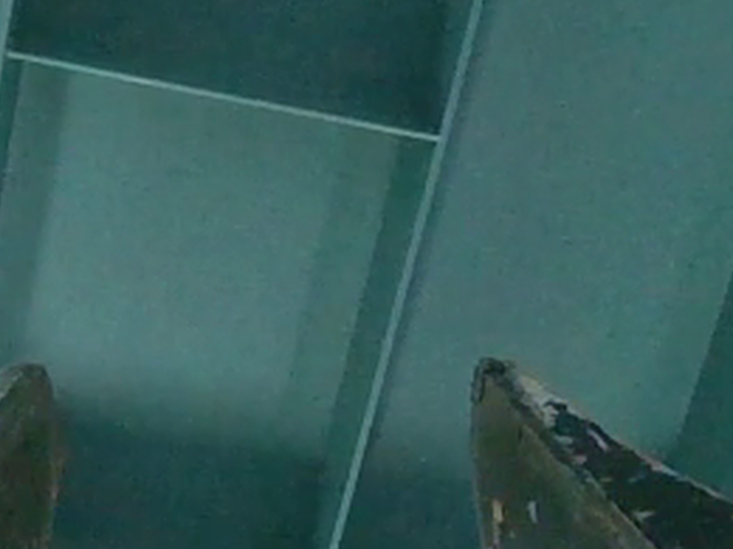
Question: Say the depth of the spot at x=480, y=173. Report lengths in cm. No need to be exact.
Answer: 23 cm

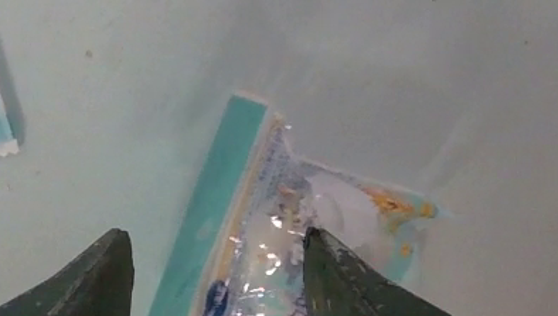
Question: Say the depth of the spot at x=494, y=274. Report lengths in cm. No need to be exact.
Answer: 24 cm

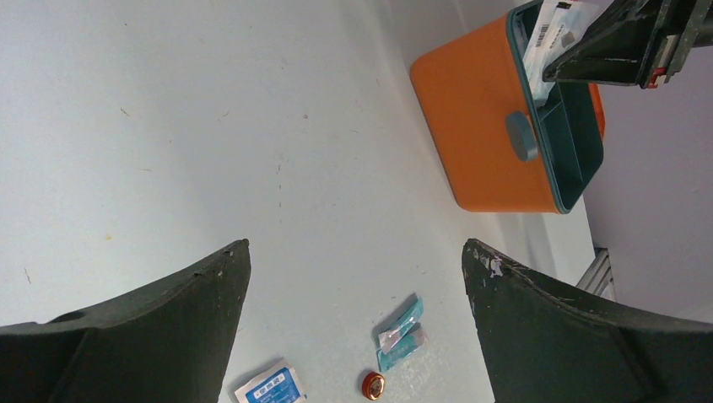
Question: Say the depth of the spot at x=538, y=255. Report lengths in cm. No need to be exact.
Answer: 61 cm

